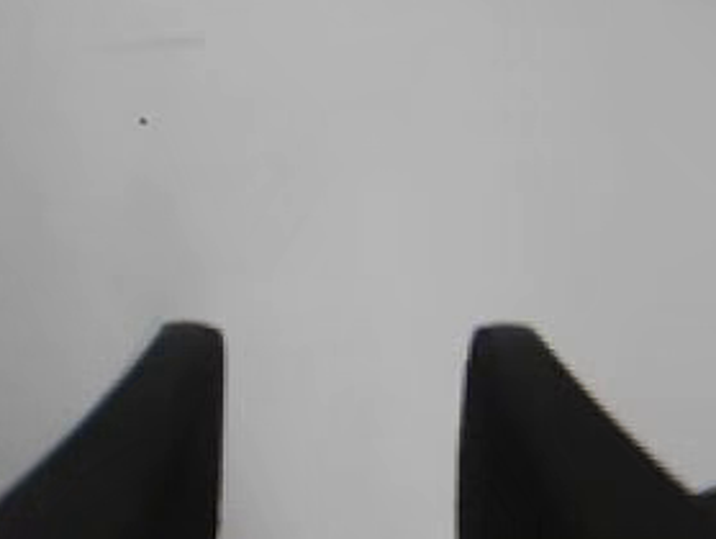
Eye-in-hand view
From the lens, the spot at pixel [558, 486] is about nine centimetres away.
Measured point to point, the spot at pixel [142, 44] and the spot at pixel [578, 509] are thirty-three centimetres apart.
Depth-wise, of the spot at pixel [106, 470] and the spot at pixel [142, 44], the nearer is the spot at pixel [106, 470].
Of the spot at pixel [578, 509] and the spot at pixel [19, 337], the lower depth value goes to the spot at pixel [578, 509].
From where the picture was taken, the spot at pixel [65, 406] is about thirty-five centimetres away.
